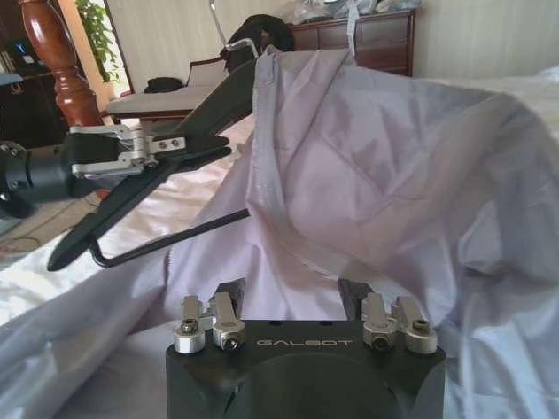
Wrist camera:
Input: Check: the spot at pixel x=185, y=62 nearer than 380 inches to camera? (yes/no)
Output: Yes
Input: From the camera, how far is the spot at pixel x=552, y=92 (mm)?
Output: Approx. 1137 millimeters
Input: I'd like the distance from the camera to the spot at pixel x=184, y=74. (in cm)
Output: Approx. 405.0 centimeters
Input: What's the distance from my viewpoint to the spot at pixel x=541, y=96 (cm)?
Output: Approx. 108.1 centimeters
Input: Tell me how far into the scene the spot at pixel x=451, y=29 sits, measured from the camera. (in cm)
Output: Approx. 303.8 centimeters
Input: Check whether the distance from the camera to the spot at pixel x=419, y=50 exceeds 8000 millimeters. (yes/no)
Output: No
